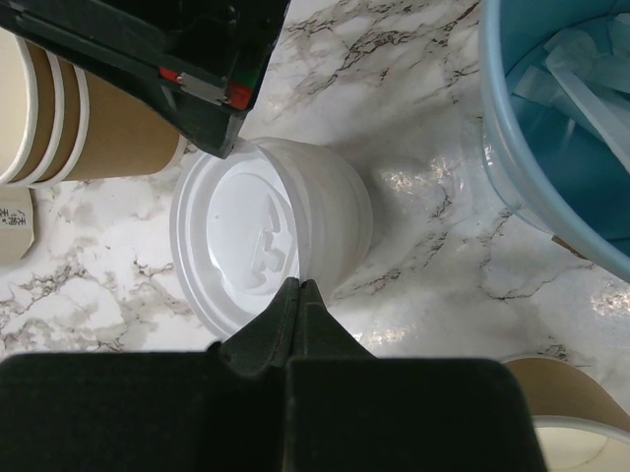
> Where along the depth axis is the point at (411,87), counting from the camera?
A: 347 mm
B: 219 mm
B: 219 mm
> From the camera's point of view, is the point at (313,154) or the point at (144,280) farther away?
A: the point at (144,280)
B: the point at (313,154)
A: the point at (144,280)
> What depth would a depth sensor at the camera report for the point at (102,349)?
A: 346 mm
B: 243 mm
A: 346 mm
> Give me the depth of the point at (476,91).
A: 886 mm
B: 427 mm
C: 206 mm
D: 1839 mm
C: 206 mm
